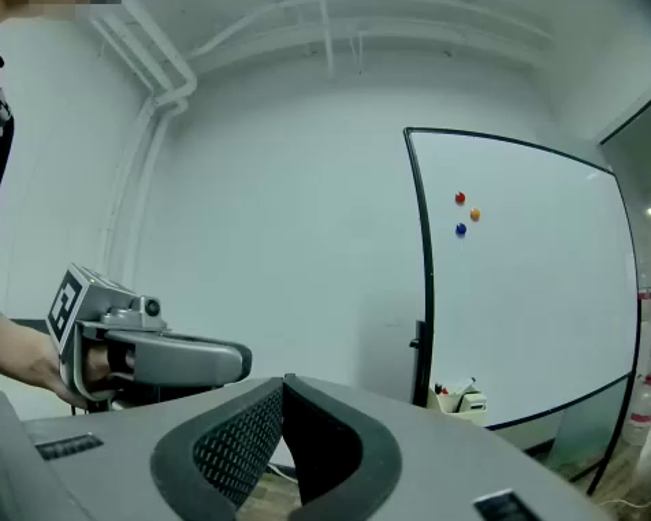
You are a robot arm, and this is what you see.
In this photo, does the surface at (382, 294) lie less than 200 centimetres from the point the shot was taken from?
Yep
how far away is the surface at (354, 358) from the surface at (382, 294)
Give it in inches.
About 14.6 inches
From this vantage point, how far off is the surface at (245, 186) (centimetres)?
About 128.5 centimetres
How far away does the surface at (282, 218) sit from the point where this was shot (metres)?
About 1.222 metres
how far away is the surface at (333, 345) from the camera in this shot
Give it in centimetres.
About 106.5 centimetres
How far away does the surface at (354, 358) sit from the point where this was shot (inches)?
About 41.1 inches
